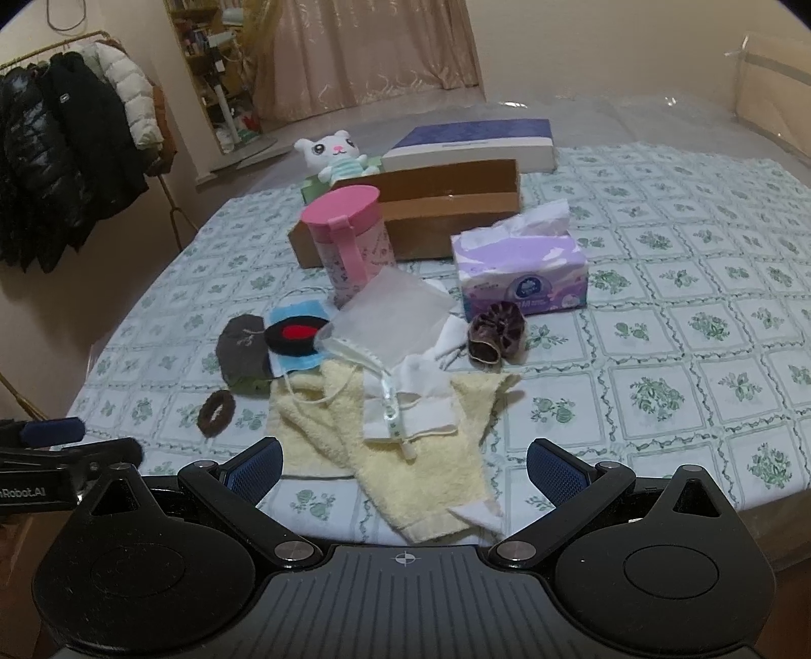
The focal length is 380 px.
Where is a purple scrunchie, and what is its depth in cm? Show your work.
Location: (496, 332)
Opposite edges: (468, 332), (523, 335)
Size in the image = sqrt((523 - 468)^2 + (335 - 332)^2) = 55 px
Actual size ≈ 5.3 cm
Depth = focal length * actual size / size in the image = 380 * 5.3 / 55 = 36.6 cm
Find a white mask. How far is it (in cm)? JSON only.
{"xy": [406, 405], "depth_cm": 30.7}
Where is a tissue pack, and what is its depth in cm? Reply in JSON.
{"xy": [522, 269], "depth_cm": 35.2}
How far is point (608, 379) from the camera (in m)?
0.307
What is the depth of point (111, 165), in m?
0.809
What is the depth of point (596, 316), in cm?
36.2
